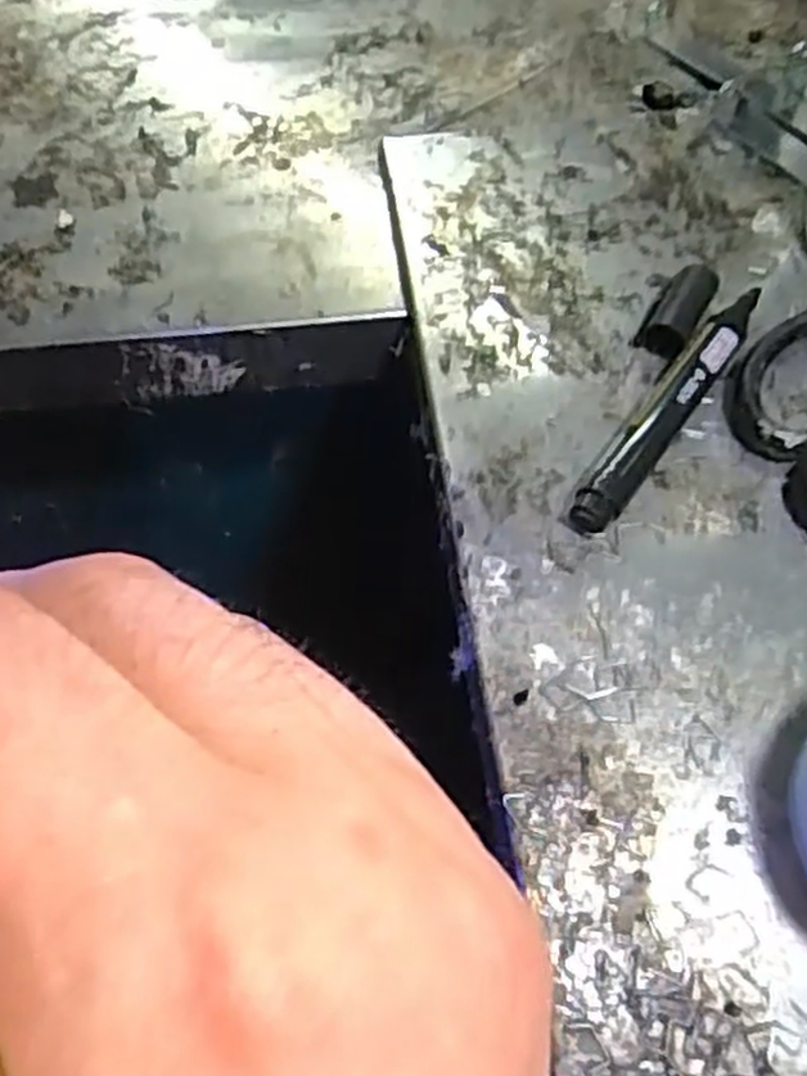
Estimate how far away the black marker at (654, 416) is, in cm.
33.4
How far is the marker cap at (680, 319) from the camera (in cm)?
35.2
